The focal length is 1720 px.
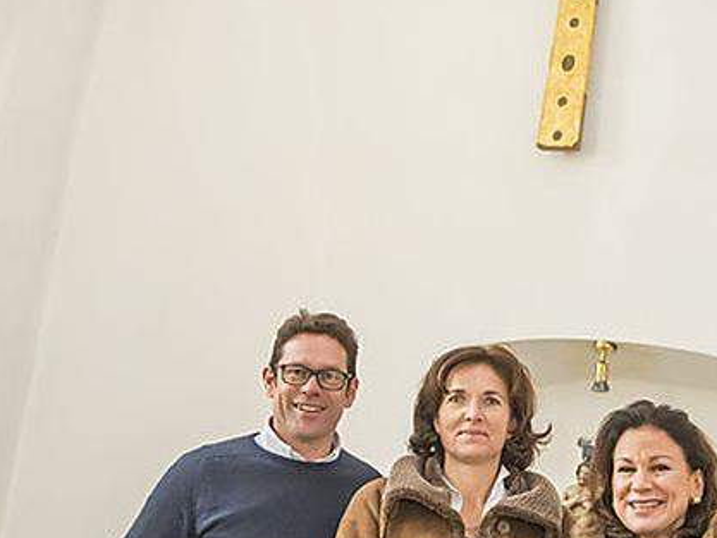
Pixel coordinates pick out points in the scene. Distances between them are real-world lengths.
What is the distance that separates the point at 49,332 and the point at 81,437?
37 cm

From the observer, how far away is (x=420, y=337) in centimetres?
491

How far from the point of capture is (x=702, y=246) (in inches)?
182

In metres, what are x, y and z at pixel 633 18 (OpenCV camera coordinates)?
(0.79, -0.73, 4.93)

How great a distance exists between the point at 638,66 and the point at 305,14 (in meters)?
1.14

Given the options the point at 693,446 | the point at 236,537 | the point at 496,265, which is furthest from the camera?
the point at 496,265

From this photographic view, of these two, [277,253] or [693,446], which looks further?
[277,253]

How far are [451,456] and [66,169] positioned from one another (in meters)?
2.54

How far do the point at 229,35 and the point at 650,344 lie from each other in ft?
5.85

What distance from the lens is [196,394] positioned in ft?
17.0

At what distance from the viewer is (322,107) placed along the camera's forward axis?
530cm

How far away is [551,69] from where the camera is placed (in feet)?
16.1

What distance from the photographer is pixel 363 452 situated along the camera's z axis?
4.85m

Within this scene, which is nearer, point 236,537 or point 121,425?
point 236,537

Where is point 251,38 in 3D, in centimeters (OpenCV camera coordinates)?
(-33, -72, 549)

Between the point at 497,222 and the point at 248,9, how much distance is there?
1191 millimetres

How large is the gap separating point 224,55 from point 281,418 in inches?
75.6

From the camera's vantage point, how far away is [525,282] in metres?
4.81

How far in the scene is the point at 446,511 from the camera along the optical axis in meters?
3.37

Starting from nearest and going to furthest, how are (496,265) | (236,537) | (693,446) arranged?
(693,446) → (236,537) → (496,265)

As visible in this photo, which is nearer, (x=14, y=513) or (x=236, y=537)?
(x=236, y=537)

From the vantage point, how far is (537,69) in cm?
501

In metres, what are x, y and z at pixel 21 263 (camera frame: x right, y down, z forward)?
(-1.03, -0.02, 5.43)
